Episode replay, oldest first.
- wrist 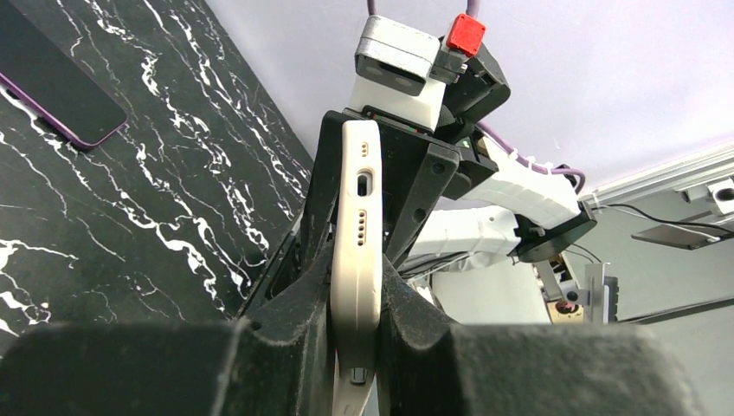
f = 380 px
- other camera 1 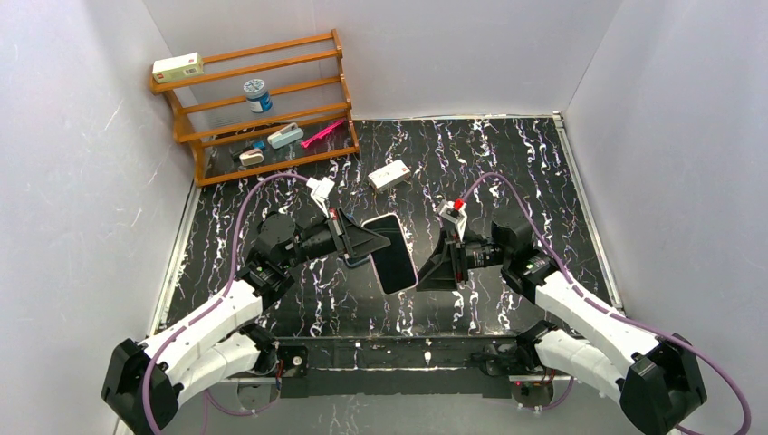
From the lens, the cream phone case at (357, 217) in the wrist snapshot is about 10.2 cm away.
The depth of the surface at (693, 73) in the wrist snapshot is 59.4 cm.
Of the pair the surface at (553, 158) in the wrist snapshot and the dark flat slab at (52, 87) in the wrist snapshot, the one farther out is the surface at (553, 158) in the wrist snapshot.
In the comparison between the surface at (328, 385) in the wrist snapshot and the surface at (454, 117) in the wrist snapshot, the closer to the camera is the surface at (328, 385) in the wrist snapshot.
